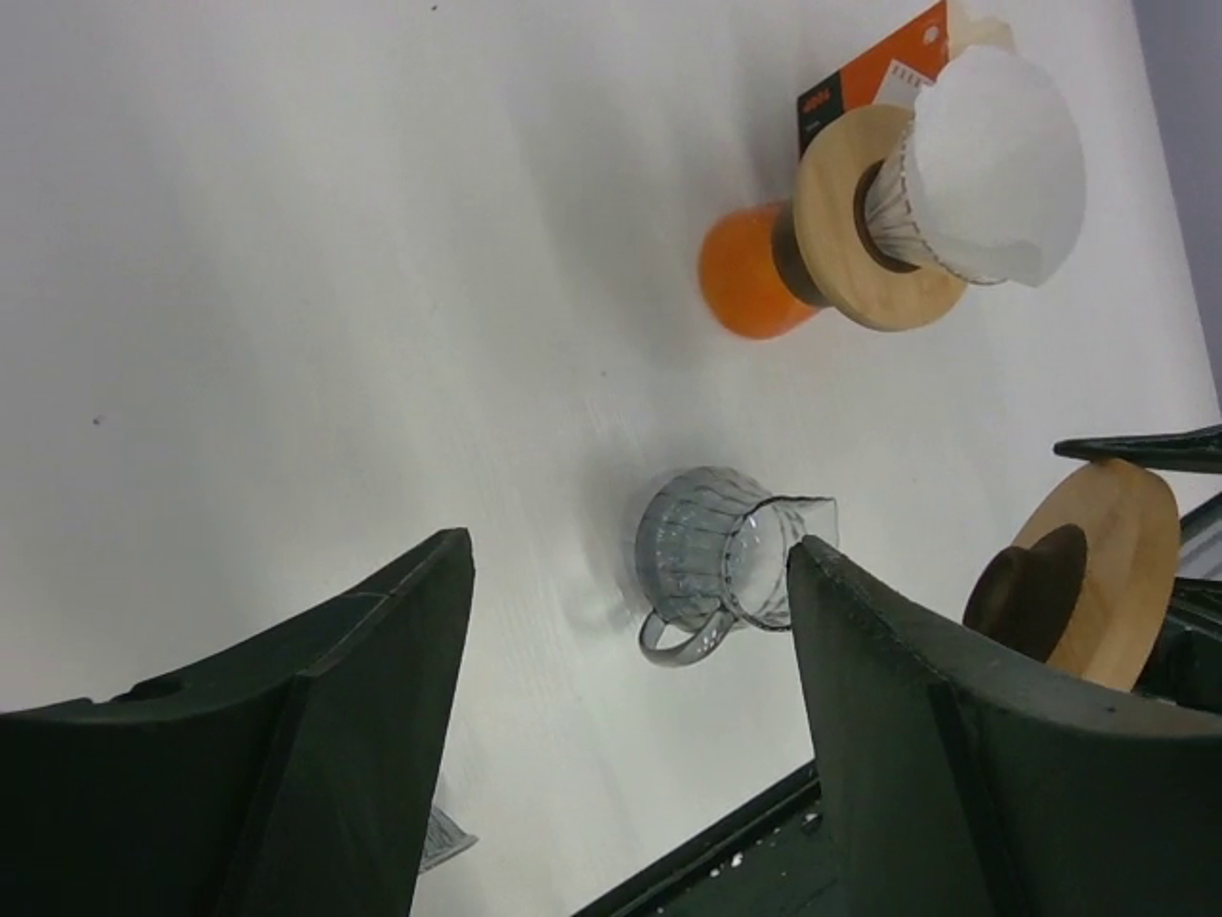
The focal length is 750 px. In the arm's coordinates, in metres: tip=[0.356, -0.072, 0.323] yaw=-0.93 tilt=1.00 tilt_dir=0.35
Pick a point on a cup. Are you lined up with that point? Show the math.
Cup: at (715, 535)
Going straight down, the gripper lands at: (416, 529)
Offset right in the picture ≈ 0.158 m
Offset up in the picture ≈ -0.004 m
Picture right, in the arm's axes = (cos(yaw), sin(yaw)) = (cos(-0.93), sin(-0.93)) = (0.598, -0.802)
Picture up, in the arm's axes = (-sin(yaw), cos(yaw)) = (0.802, 0.598)
Move = offset right × picture right + offset up × picture up = 0.158 × (0.598, -0.802) + (-0.004) × (0.802, 0.598) = (0.091, -0.129) m
New position = tip + move = (0.356, -0.072) + (0.091, -0.129) = (0.447, -0.201) m
Distance to move = √(0.091² + (-0.129)²) = 0.158 m
Lined up (within 0.02 m)? 0.158 ≥ 0.02, so no
